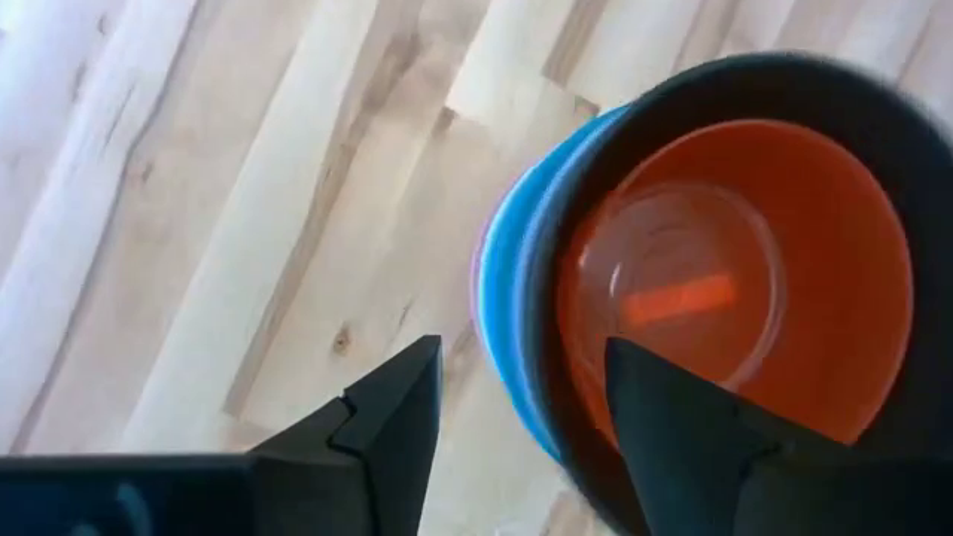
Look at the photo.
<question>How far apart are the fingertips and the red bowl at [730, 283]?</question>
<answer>About 12.1cm</answer>
